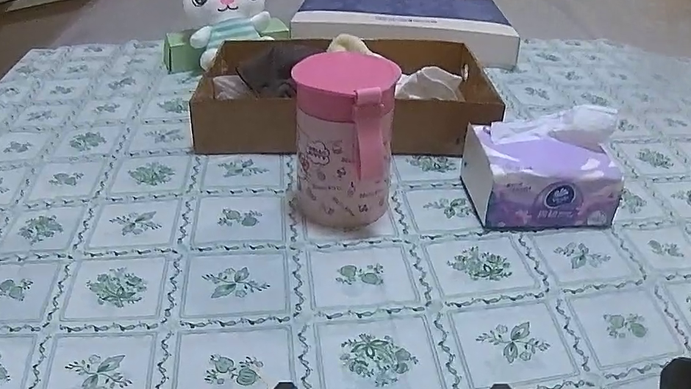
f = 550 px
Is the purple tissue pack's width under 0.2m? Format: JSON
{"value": true}
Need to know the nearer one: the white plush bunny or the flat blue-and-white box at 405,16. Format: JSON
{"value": "white plush bunny"}
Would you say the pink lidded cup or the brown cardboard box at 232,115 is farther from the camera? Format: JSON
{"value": "brown cardboard box"}
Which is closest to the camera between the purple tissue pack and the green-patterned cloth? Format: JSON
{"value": "green-patterned cloth"}
